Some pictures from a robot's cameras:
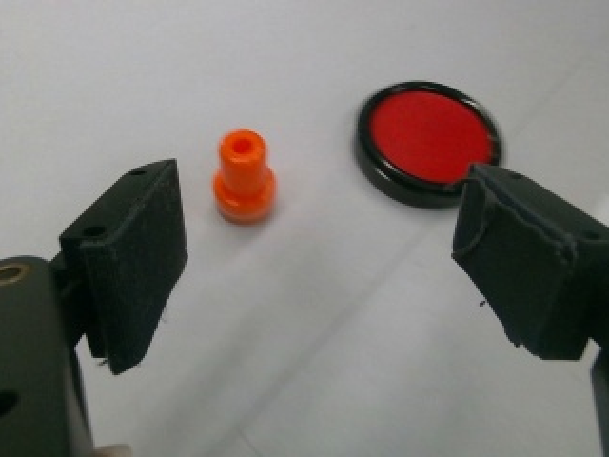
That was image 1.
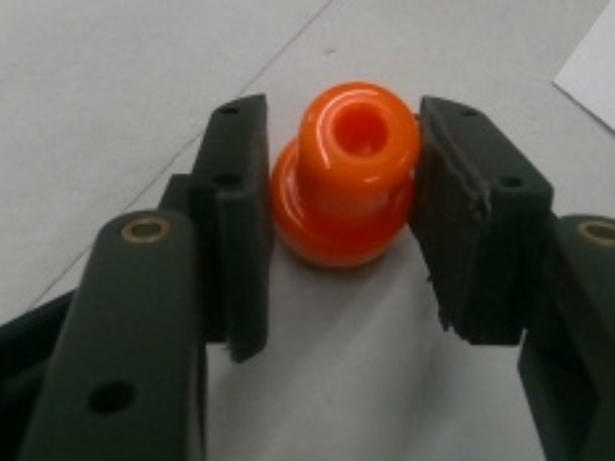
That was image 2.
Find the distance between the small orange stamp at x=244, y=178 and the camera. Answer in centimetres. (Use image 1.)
The small orange stamp at x=244, y=178 sits about 15.4 cm away.

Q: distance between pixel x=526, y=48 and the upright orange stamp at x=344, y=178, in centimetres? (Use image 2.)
That's roughly 7.1 cm.

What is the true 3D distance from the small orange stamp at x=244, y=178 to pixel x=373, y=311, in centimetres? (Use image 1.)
It comes to 7.1 cm.

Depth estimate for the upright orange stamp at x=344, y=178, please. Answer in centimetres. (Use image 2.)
It's 8.7 cm away.

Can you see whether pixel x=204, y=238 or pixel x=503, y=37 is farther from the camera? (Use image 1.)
I'd go with pixel x=503, y=37.

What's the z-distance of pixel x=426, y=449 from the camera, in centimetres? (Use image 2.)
Its depth is about 10.5 cm.

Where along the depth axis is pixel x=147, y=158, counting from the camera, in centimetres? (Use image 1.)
About 18.6 cm.

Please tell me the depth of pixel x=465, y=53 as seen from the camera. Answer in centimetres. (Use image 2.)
Somewhere near 12.9 cm.

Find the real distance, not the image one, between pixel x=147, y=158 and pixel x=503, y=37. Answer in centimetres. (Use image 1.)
Best guess: 21.9 cm.

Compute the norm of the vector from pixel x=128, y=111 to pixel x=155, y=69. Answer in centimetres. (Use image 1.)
3.1 cm or so.

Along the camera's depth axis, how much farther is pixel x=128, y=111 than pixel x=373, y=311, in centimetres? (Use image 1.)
Pixel x=128, y=111 is 3.8 cm farther back.

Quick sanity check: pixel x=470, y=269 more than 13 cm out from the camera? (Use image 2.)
nope

